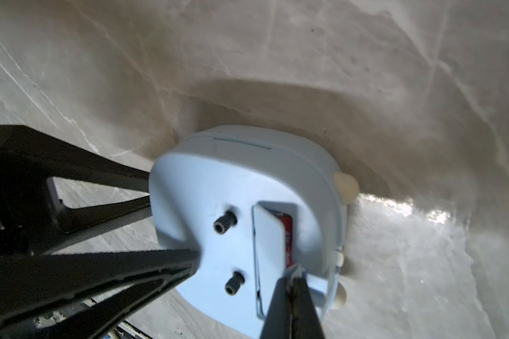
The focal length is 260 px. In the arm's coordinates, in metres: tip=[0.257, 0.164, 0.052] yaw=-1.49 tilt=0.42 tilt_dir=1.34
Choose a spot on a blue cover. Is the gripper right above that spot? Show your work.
Blue cover: pixel (269, 247)
Going straight down, the gripper lands at: (299, 274)
Offset right in the image ~ -0.012 m
Offset up in the image ~ 0.010 m
Image right, in the arm's axes = (cos(yaw), sin(yaw)) = (cos(-1.49), sin(-1.49)) = (0.081, -0.997)
Image up, in the arm's axes = (-sin(yaw), cos(yaw)) = (0.997, 0.081)
Move = offset right * image right + offset up * image up = -0.012 * (0.081, -0.997) + 0.010 * (0.997, 0.081) = (0.009, 0.013) m
New position = tip + move = (0.257, 0.164) + (0.009, 0.013) = (0.266, 0.177) m
Distance to move = sqrt(0.009**2 + 0.013**2) = 0.016 m
Lined up (within 0.02 m)? 0.016 < 0.02, so yes
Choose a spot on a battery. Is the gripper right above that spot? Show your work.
Battery: pixel (289, 233)
Going straight down, the gripper lands at: (299, 274)
Offset right in the image ~ -0.005 m
Offset up in the image ~ 0.018 m
Image right, in the arm's axes = (cos(yaw), sin(yaw)) = (cos(-1.49), sin(-1.49)) = (0.081, -0.997)
Image up, in the arm's axes = (-sin(yaw), cos(yaw)) = (0.997, 0.081)
Move = offset right * image right + offset up * image up = -0.005 * (0.081, -0.997) + 0.018 * (0.997, 0.081) = (0.018, 0.006) m
New position = tip + move = (0.257, 0.164) + (0.018, 0.006) = (0.275, 0.170) m
Distance to move = sqrt(0.018**2 + 0.006**2) = 0.019 m
Lined up (within 0.02 m)? 0.019 < 0.02, so yes
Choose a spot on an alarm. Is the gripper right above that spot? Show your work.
Alarm: pixel (242, 176)
Going straight down, the gripper lands at: (299, 274)
Offset right in the image ~ -0.024 m
Offset up in the image ~ 0.037 m
Image right, in the arm's axes = (cos(yaw), sin(yaw)) = (cos(-1.49), sin(-1.49)) = (0.081, -0.997)
Image up, in the arm's axes = (-sin(yaw), cos(yaw)) = (0.997, 0.081)
Move = offset right * image right + offset up * image up = -0.024 * (0.081, -0.997) + 0.037 * (0.997, 0.081) = (0.035, 0.027) m
New position = tip + move = (0.257, 0.164) + (0.035, 0.027) = (0.292, 0.191) m
Distance to move = sqrt(0.035**2 + 0.027**2) = 0.044 m
Lined up (within 0.02 m)? 0.044 >= 0.02, so no
